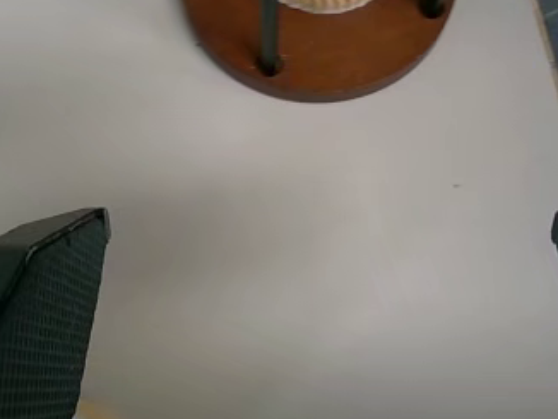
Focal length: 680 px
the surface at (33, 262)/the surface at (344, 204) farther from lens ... The surface at (344, 204).
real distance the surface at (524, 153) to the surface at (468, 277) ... 5.1 cm.
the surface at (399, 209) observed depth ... 24.2 cm.
